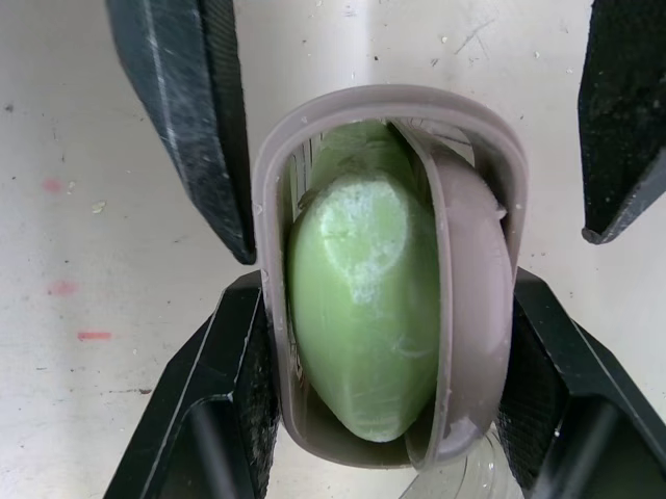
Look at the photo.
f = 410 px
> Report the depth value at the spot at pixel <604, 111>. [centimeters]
7.0
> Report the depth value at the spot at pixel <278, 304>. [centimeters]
6.6
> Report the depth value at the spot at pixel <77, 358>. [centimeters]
14.1
